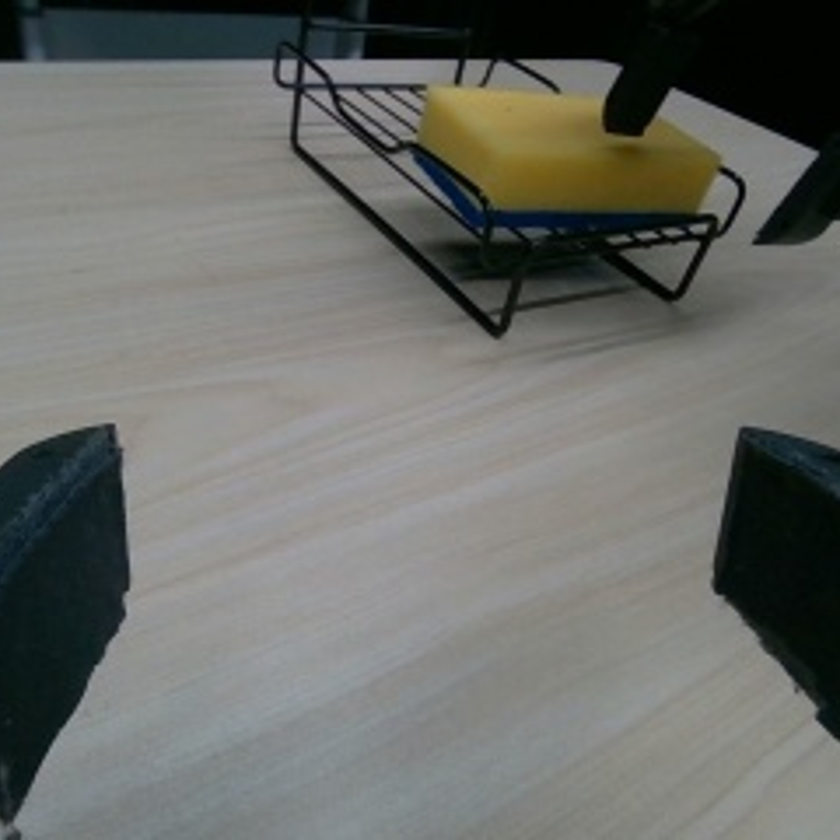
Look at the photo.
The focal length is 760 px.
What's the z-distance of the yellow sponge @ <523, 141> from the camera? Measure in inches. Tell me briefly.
The camera is separated from the yellow sponge @ <523, 141> by 11.4 inches.
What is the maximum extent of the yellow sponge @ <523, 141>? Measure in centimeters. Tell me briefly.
The estimated length of the yellow sponge @ <523, 141> is 12.3 centimeters.
